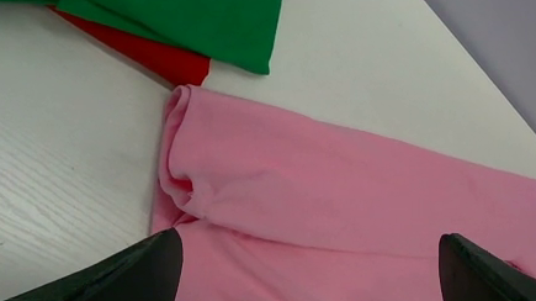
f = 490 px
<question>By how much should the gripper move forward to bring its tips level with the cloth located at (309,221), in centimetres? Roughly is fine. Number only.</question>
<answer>16</answer>
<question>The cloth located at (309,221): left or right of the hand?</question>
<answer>left</answer>
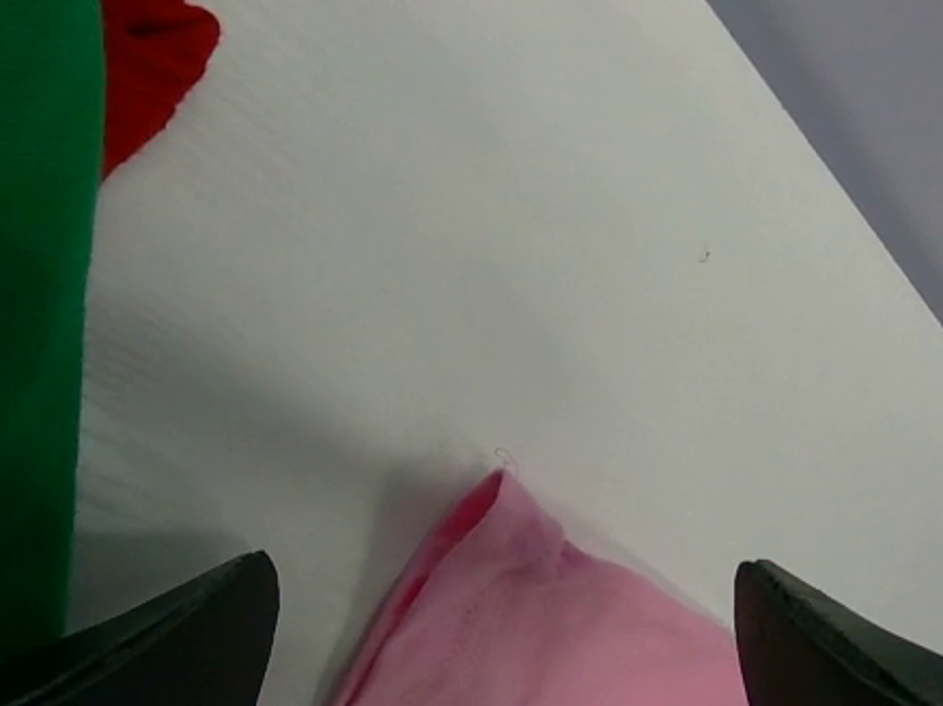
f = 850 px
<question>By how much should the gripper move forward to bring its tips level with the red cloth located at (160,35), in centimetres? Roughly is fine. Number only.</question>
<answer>5</answer>
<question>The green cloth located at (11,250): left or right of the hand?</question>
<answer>left</answer>
